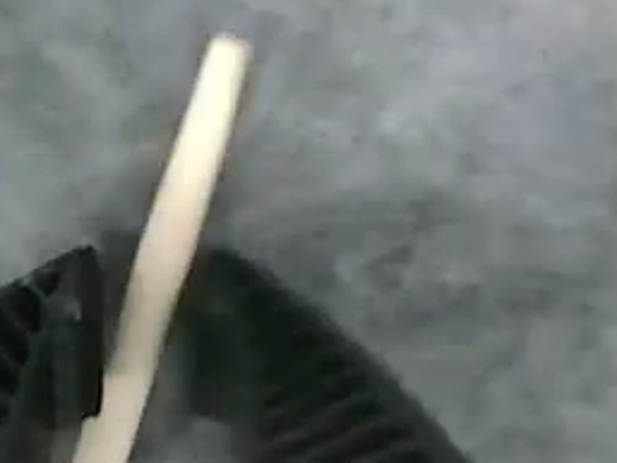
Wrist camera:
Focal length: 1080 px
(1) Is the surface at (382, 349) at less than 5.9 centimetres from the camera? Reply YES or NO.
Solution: NO.
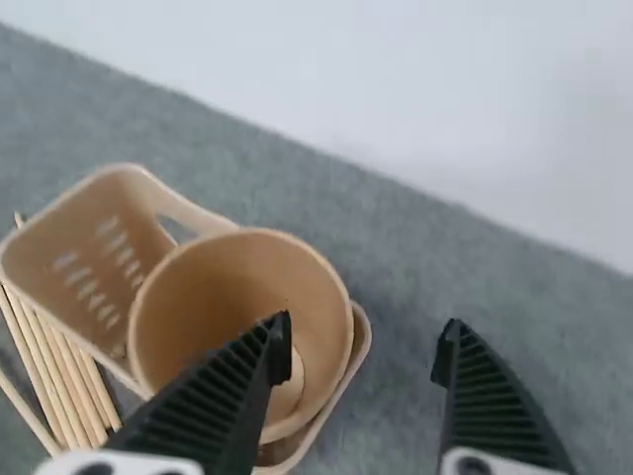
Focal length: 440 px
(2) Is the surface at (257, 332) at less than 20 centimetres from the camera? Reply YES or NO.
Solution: YES.
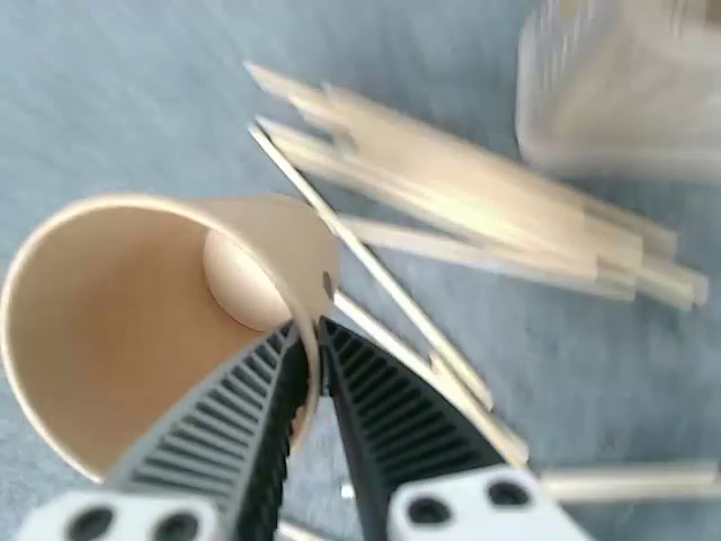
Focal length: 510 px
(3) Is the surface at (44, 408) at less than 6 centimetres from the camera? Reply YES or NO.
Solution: NO.
